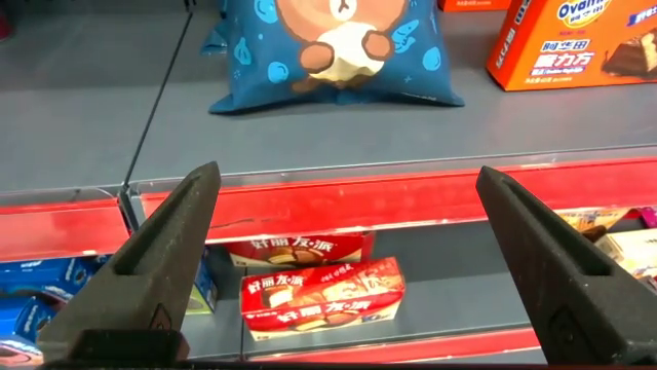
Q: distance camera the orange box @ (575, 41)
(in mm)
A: 248 mm
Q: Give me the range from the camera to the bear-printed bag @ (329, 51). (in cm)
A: 22.1 cm
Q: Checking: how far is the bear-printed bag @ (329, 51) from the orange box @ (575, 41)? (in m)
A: 0.186 m
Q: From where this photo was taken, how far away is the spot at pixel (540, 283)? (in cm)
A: 8.6 cm
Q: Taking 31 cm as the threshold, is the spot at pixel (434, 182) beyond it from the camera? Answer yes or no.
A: no
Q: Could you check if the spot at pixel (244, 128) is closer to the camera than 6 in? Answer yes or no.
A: no
